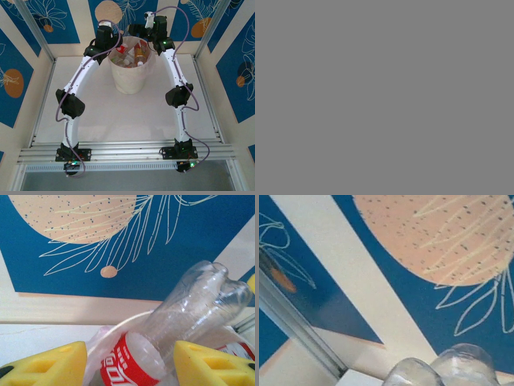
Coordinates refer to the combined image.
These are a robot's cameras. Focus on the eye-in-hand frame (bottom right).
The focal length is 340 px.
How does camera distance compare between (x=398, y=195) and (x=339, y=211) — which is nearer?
(x=398, y=195)

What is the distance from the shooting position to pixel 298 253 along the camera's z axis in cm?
53.4

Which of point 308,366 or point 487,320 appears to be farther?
point 308,366

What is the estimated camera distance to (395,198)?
0.309 meters

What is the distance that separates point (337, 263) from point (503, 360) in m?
0.250

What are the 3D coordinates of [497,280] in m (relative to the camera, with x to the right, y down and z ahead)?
(0.098, -0.009, 0.296)

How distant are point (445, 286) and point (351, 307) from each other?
0.234 m

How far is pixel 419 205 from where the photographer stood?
296 mm

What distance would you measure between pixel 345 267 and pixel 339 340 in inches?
11.64

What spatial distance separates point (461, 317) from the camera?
1.239 ft

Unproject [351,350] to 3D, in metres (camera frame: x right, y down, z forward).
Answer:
(-0.068, 0.123, 0.718)

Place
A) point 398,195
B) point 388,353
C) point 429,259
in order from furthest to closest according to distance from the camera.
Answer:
point 388,353
point 429,259
point 398,195

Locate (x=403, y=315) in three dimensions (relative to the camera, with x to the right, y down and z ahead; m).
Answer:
(0.024, 0.034, 0.464)

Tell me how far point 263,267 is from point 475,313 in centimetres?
46.1

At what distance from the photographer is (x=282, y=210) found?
0.466 meters

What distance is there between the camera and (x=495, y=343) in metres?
0.371

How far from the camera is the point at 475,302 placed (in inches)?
13.42

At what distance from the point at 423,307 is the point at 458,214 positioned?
16.6cm

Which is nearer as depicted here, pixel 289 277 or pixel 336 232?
pixel 336 232

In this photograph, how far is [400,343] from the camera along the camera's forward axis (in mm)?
540

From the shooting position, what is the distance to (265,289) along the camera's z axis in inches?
28.41

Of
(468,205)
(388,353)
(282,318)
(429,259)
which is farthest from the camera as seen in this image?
(282,318)

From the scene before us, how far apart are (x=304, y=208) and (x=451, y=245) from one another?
0.204 m
